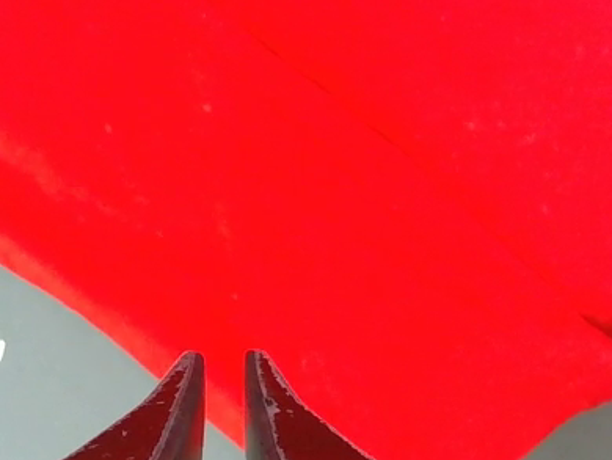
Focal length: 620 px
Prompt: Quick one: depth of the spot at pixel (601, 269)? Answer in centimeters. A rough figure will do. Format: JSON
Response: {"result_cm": 23}

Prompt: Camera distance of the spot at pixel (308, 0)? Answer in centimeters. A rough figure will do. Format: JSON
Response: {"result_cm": 20}

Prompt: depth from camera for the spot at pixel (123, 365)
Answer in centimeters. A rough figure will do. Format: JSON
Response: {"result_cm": 22}

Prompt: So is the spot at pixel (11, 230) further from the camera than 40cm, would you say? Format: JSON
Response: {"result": false}

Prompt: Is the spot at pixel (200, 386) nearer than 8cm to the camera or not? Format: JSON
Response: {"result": false}

